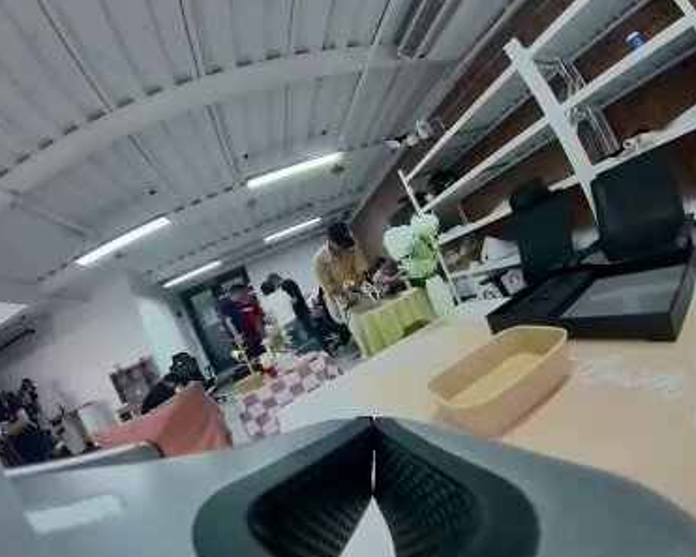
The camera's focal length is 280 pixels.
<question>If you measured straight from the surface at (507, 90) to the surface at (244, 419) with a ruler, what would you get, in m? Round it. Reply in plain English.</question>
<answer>Measured point to point, the surface at (507, 90) and the surface at (244, 419) are 2.87m apart.</answer>
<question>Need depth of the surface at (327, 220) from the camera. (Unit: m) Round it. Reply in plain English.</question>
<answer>Seen from the camera, the surface at (327, 220) lies at a depth of 5.75m.</answer>
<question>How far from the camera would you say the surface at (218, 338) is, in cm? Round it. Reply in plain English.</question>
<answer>The range from the camera to the surface at (218, 338) is 536cm.</answer>
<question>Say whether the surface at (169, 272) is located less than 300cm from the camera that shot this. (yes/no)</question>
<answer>no</answer>
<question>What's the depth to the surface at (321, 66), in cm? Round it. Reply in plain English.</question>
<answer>The distance between the lens and the surface at (321, 66) is 204cm.</answer>
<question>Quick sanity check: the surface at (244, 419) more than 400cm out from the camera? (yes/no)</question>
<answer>no</answer>
